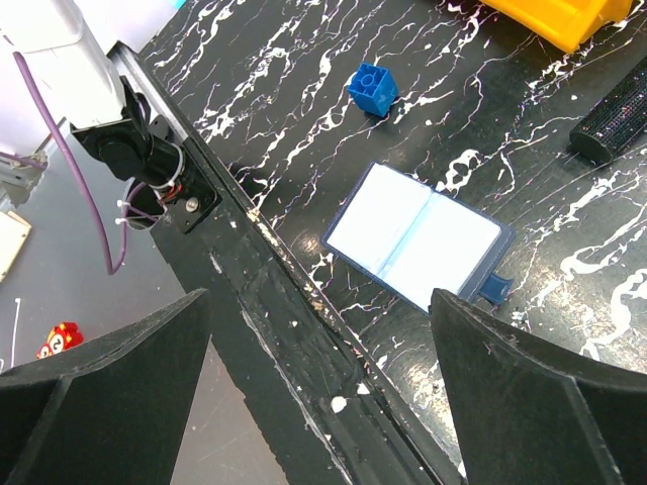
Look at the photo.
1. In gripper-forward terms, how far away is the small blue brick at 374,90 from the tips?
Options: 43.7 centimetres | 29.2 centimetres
29.2 centimetres
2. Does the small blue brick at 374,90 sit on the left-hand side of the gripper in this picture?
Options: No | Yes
No
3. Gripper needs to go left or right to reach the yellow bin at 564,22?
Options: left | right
right
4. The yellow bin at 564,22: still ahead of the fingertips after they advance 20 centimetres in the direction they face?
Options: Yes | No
Yes
